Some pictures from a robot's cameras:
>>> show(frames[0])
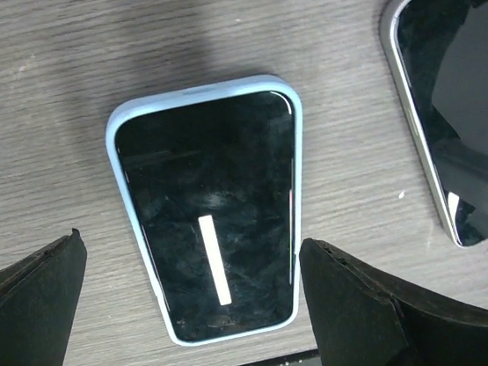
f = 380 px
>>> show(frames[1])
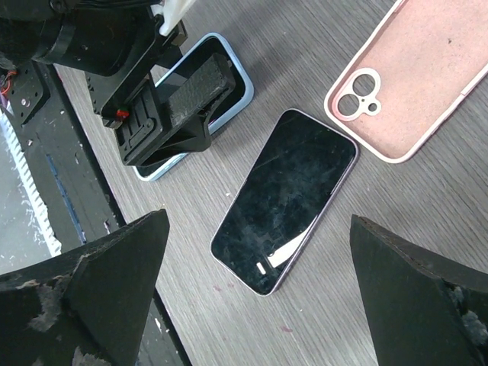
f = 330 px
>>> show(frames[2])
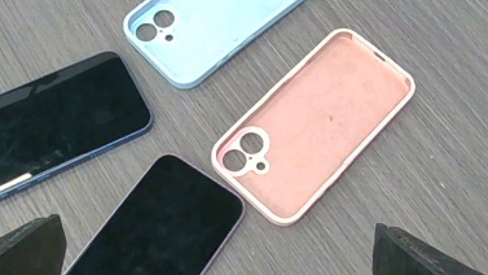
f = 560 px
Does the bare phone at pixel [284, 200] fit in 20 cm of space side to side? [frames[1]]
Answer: Yep
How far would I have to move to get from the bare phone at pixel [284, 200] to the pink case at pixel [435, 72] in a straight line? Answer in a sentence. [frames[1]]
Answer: It's about 14.0 cm.
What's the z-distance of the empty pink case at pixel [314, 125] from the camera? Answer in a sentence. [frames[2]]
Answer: Its depth is about 39.8 cm.
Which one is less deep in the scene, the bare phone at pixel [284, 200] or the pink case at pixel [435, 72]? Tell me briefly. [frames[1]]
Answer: Going with the pink case.
